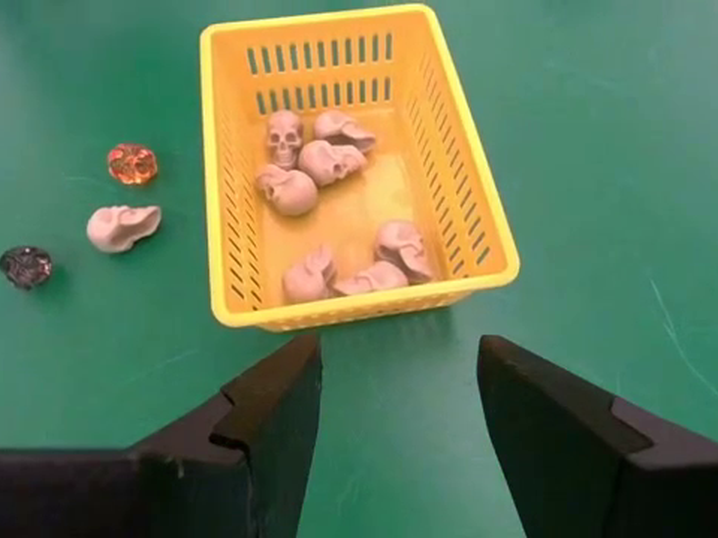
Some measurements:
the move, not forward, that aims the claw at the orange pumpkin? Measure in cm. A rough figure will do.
13 centimeters to the left and 2 centimeters up, then it's aligned.
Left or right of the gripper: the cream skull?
Left.
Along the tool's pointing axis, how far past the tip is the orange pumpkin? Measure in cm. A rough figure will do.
Estimated 16 centimeters.
